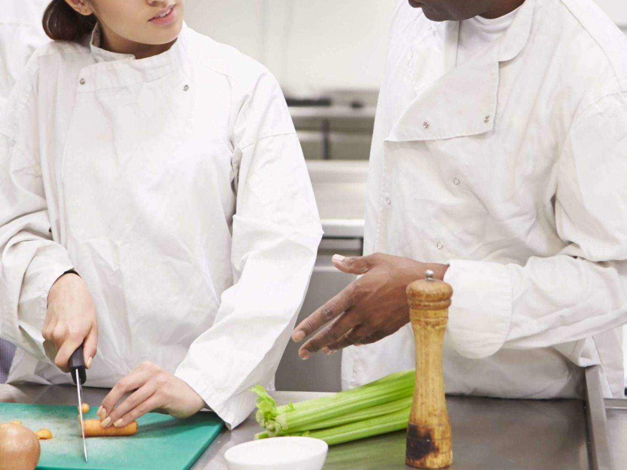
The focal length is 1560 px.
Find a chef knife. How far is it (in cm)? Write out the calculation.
Location: (79, 395)
Endpoints: (76, 348), (84, 461)
Apparent span = sqrt((84 - 76)^2 + (461 - 348)^2) = 113 px
True span ≈ 19.3 cm
Depth = focal length * true span / apparent span = 1560 * 19.3 / 113 = 266.4 cm
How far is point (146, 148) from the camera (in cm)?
281.7
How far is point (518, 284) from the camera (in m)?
2.648
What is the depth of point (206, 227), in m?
2.824
